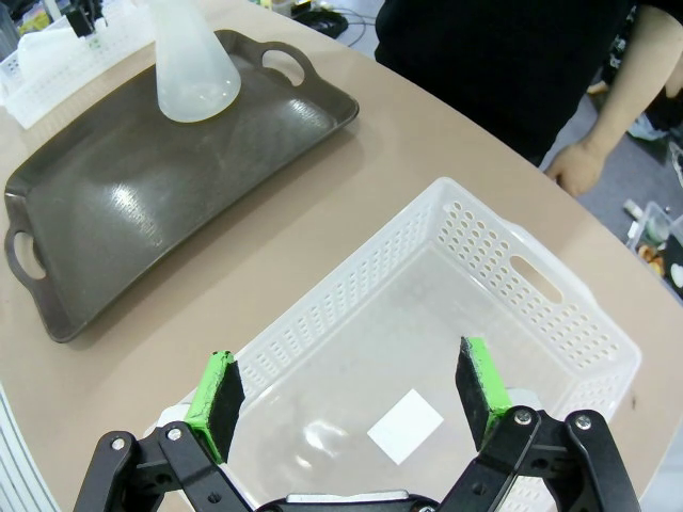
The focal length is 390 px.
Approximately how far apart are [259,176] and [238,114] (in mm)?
104

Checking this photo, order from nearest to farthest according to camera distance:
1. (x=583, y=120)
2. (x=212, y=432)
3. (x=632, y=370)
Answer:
1. (x=212, y=432)
2. (x=632, y=370)
3. (x=583, y=120)

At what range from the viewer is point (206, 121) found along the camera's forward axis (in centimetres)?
41.6

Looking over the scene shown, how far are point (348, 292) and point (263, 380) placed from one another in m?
0.094

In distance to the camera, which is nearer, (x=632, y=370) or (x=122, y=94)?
(x=632, y=370)

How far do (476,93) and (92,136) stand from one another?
1.727 feet

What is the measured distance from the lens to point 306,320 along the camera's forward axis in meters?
0.272

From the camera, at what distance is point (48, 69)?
18.08 inches

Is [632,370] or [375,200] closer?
[632,370]

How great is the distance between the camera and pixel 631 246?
51.71 inches

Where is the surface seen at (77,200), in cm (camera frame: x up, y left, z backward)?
(7.8, 30.8, -37.3)

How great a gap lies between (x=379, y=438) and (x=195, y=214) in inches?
10.41

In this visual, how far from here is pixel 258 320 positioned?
1.047 feet

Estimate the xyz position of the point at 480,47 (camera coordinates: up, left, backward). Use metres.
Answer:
(0.284, -0.178, -0.423)

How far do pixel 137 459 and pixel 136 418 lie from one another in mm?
244

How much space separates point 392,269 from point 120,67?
530 millimetres

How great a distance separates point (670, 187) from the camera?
61.13 inches

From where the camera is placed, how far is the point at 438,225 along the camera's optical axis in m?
0.329

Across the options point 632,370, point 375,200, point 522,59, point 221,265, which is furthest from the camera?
point 522,59

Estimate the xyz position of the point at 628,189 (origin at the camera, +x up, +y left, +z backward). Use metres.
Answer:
(0.388, -1.418, -1.531)

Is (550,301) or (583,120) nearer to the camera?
(550,301)

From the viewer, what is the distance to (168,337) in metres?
0.311

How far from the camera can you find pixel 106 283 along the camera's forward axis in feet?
1.078
